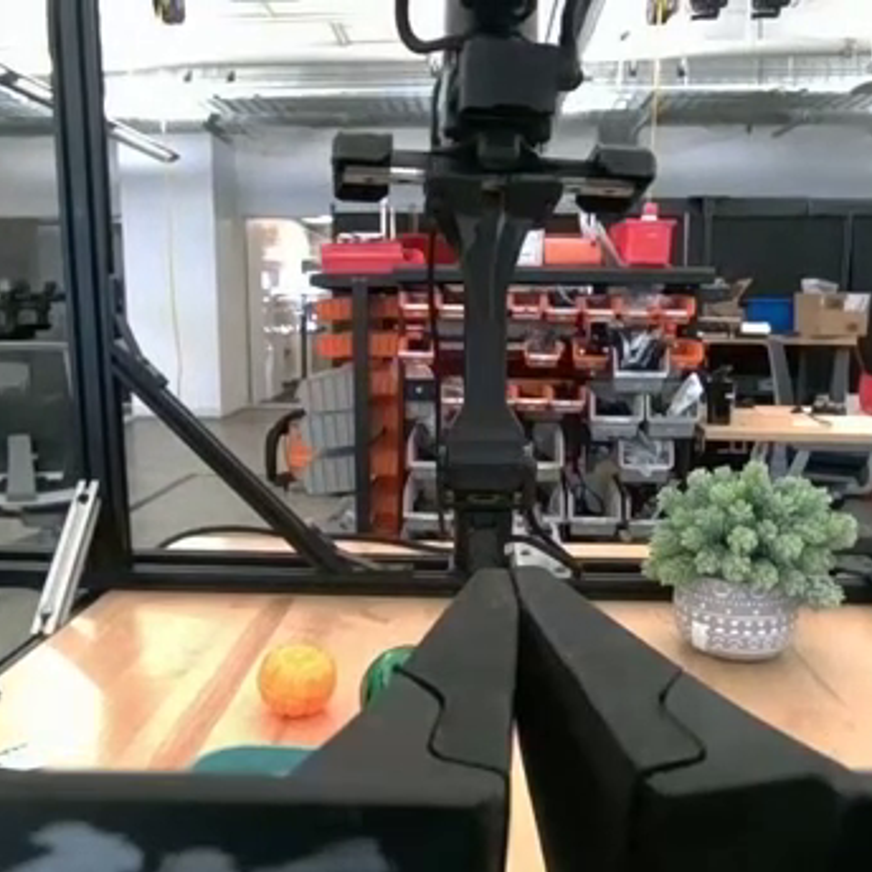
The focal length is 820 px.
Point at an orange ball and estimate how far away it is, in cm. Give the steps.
Location: (297, 680)
Endpoints: (257, 680), (335, 680)
Span in the image = 335 - 257 = 78 px
Actual span ≈ 5.1 cm
Depth = focal length · actual span / span in the image = 820 · 5.1 / 78 = 53.6 cm
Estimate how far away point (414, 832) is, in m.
0.035
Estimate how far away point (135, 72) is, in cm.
454.3
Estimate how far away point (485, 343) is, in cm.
73.8
